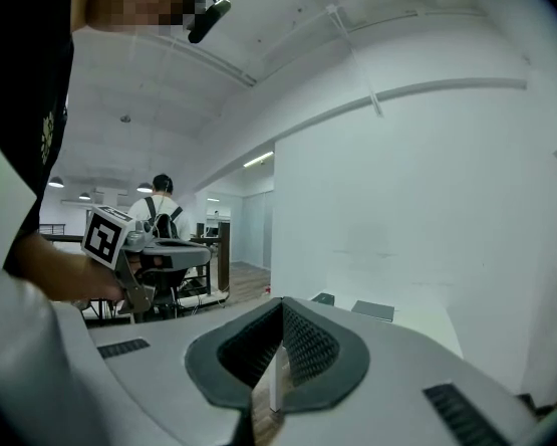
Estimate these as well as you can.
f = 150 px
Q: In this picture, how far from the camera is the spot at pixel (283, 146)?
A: 1.45 m.
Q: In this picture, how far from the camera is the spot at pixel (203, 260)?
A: 0.22 m.
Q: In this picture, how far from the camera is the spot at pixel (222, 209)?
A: 5.10 m.
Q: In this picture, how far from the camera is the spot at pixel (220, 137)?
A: 2.56 m.
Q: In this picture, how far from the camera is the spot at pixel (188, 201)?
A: 4.79 m.
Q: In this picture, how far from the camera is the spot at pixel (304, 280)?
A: 1.19 m.
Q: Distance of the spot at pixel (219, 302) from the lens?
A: 2.12 m.
